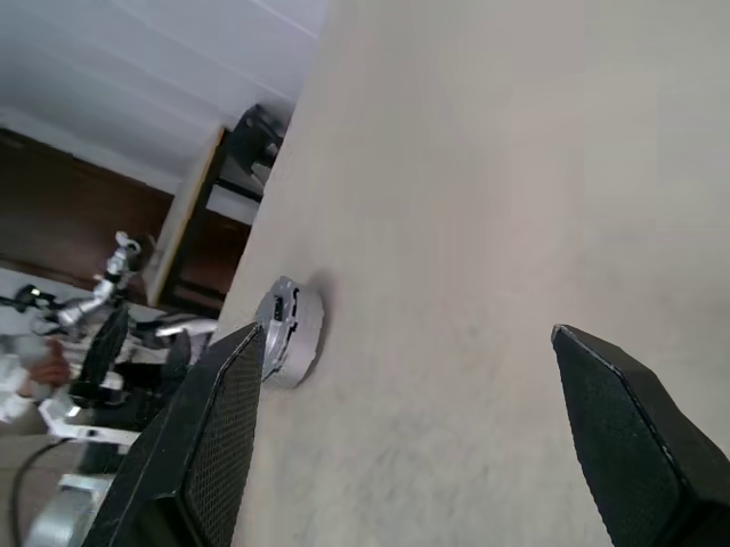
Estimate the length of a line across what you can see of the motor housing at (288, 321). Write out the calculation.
Real size ≈ 8.0 cm
Edge pixels: (274, 386), (297, 283)
Size in the image = √((297 - 274)² + (386 - 283)²) = 106 px
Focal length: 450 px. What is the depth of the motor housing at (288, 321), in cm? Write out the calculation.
Distance from the camera = focal length × real size / size in the image = 450 × 8.0 / 106 = 34.0 cm
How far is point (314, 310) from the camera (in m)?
0.34
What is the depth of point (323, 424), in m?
0.29
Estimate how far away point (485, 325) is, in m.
0.20
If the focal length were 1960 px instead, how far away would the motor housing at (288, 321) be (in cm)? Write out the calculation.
Distance from the camera = focal length × real size / size in the image = 1960 × 8.0 / 106 = 147.9 cm
